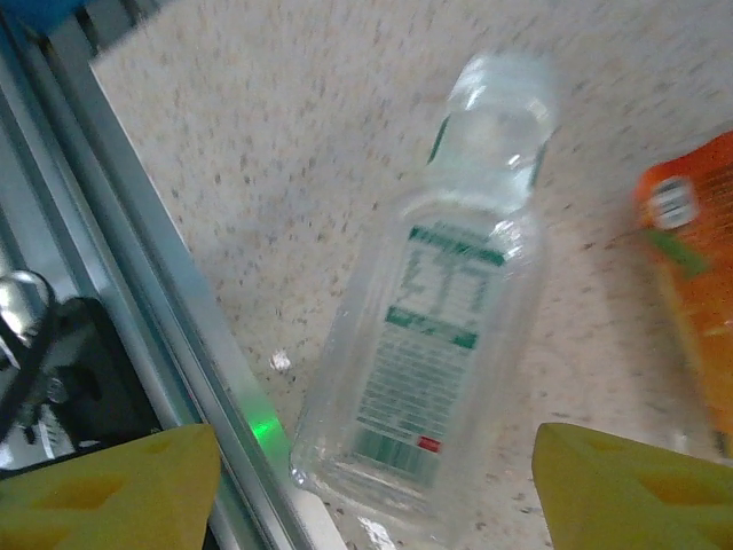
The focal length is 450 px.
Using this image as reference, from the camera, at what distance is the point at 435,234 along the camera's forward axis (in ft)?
0.44

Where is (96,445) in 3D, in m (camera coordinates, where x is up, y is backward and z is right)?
(-0.077, -0.206, -0.126)

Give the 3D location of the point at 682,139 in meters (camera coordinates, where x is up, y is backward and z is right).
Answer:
(0.057, -0.179, 0.126)

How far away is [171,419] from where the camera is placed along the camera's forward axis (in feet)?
0.69

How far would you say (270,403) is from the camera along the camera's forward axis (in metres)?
0.20

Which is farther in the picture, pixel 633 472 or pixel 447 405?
pixel 447 405

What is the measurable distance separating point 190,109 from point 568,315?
0.672ft

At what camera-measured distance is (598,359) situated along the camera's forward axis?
0.574ft

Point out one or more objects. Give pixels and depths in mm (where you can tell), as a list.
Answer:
- edge rail (149,275): 231 mm
- clear bottle (447,332)

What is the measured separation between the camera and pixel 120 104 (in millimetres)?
237

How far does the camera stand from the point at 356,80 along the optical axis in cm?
21.1

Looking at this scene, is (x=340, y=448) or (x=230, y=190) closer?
(x=340, y=448)

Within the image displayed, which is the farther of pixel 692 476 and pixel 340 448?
pixel 340 448

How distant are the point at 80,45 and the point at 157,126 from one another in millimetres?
95

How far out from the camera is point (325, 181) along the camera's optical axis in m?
0.21

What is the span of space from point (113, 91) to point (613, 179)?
251mm

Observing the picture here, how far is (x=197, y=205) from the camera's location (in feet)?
0.72

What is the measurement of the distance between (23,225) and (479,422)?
0.26 metres
